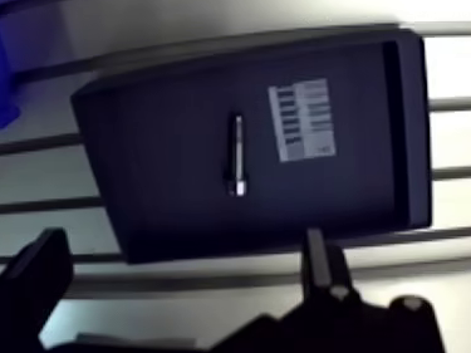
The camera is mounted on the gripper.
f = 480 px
Set the gripper width for the white barcode label at <302, 108>: how wide is it?
Answer:
3.5 cm
Estimate the camera's range to the black tray at <351, 191>.
Answer:
31.8 cm
Straight-line distance, the black tray at <351, 191> to the white barcode label at <302, 108>?
Answer:
6.6 cm
